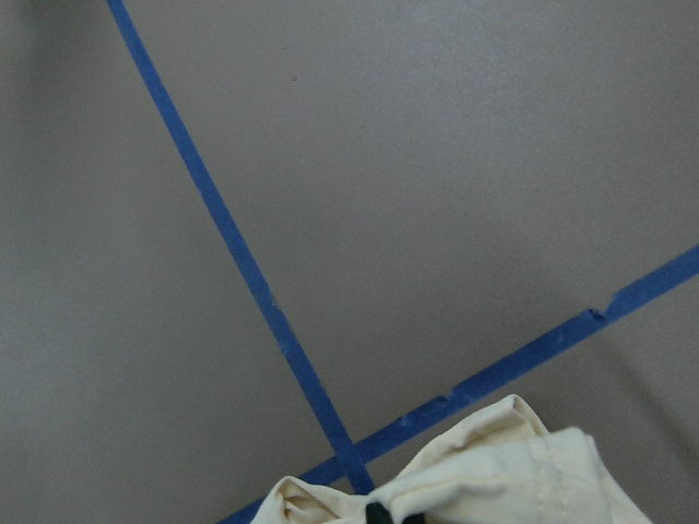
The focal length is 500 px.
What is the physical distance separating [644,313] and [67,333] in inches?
11.88

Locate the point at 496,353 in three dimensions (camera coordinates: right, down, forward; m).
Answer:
(0.064, 0.041, 0.224)

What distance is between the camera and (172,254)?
0.932ft

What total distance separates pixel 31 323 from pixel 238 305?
140mm

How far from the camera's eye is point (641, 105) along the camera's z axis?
0.225 m

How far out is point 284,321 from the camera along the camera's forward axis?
0.257 metres

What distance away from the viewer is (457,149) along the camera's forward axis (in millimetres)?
246

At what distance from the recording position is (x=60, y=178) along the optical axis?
12.51 inches

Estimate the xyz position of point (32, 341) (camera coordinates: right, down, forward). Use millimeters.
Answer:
(-191, 49, 302)

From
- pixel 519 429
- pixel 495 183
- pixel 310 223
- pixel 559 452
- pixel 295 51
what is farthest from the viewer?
pixel 295 51

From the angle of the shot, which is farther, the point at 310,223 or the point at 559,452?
the point at 310,223

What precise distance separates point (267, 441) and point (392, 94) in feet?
0.612

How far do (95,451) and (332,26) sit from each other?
0.879ft

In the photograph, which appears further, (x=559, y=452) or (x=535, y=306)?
(x=535, y=306)

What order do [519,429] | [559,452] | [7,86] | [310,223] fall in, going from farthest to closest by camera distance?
1. [7,86]
2. [310,223]
3. [519,429]
4. [559,452]

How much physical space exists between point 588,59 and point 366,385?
7.28 inches

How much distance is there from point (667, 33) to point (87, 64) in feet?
1.085

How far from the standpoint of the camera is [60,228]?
311 mm

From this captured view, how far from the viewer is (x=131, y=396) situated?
27.6 centimetres

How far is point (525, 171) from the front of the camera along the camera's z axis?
0.768 ft

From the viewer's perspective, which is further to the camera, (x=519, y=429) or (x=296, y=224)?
(x=296, y=224)

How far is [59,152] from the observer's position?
0.322 m

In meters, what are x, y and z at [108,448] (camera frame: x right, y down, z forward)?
(-0.132, 0.102, 0.274)
